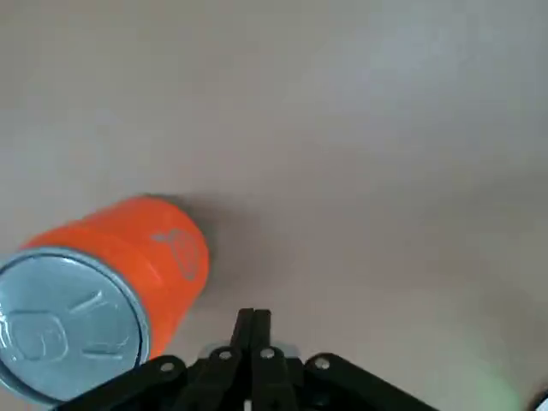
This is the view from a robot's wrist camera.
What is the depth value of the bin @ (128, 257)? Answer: Looks like 29.7 cm.
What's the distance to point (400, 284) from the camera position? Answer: I'd say 48.5 cm.
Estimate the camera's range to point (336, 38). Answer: 41.9 cm from the camera.
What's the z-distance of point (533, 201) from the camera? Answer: I'd estimate 44.8 cm.
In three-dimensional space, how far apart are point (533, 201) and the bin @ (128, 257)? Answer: The distance is about 50.8 cm.
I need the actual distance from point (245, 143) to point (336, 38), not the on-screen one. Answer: Estimated: 17.9 cm.
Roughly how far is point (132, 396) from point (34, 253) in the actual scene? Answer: Somewhere around 23.8 cm.
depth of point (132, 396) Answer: About 9.6 cm.
